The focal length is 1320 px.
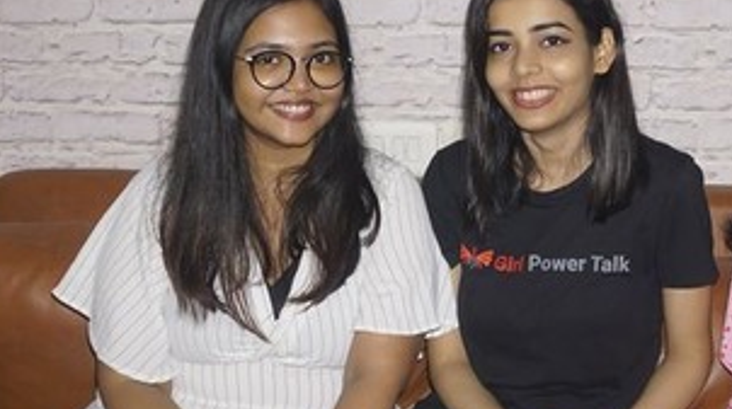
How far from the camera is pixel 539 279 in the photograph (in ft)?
6.50

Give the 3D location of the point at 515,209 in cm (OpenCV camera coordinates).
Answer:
(23, 1, 201)

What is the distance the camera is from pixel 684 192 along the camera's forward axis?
1967mm

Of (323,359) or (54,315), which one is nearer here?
(323,359)

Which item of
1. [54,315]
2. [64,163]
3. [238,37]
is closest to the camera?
[238,37]

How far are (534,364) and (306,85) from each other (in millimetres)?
543

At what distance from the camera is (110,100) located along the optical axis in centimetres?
275

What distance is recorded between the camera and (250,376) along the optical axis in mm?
1958

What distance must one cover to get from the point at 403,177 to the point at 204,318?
0.37 m

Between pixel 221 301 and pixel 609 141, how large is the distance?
2.02ft

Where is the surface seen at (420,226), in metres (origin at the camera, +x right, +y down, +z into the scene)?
(0.08, 0.03, 1.99)

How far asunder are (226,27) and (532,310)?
23.9 inches

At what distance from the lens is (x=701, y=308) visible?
196cm

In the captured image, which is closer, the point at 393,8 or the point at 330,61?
the point at 330,61

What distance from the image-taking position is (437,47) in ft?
8.53

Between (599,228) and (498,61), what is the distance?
29 cm

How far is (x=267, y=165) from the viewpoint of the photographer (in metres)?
2.01

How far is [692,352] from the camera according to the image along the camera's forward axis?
1.95m

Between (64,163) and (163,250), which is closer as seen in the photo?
(163,250)

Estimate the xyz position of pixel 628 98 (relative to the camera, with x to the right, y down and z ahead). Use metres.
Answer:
(0.40, -0.16, 1.99)

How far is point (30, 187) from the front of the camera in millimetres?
2650

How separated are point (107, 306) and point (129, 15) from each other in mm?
903

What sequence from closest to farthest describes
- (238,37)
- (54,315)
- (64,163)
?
(238,37) < (54,315) < (64,163)
